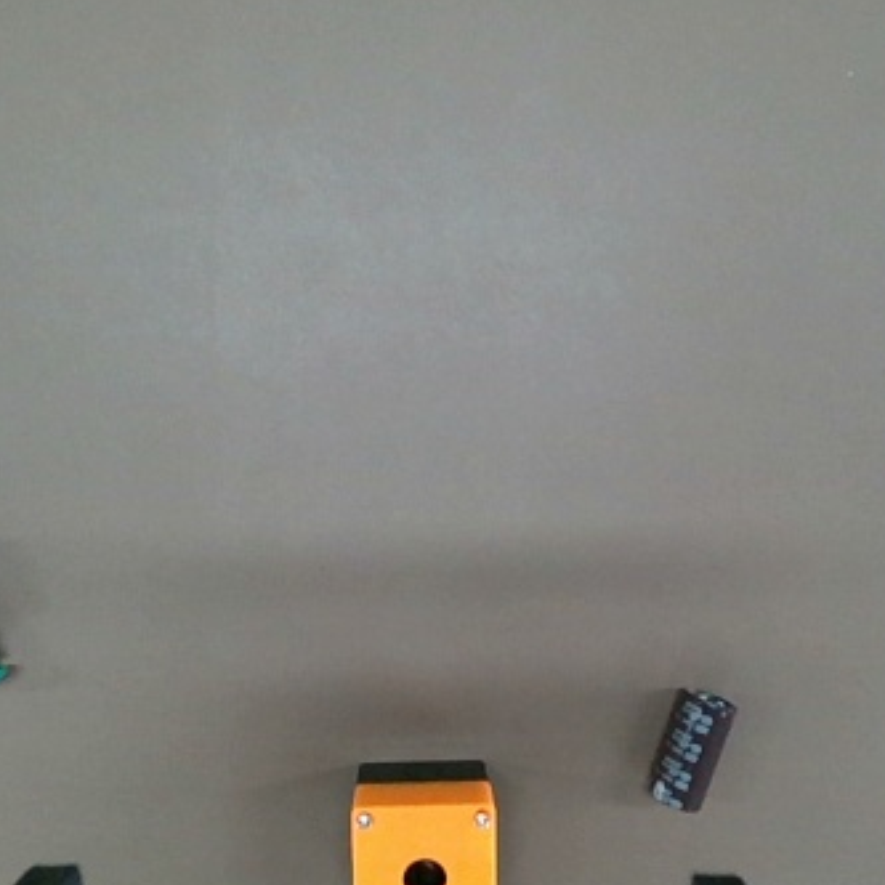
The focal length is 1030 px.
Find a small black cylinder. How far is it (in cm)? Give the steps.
Position in the image: (702, 718)
Endpoints: (669, 807), (710, 694)
Size in pixels = √((710 − 669)² + (807 − 694)²) = 120 px
Real size ≈ 6.5 cm
Distance = focal length × real size / size in pixels = 1030 × 6.5 / 120 = 55.8 cm
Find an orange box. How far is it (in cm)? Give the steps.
Position in the image: (423, 814)
Endpoints: (354, 859), (495, 855)
Size in pixels = √((495 − 354)² + (859 − 855)²) = 141 px
Real size ≈ 7.1 cm
Distance = focal length × real size / size in pixels = 1030 × 7.1 / 141 = 51.9 cm
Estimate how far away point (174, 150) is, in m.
0.522
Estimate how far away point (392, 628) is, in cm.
55.9
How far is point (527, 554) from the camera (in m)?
0.557
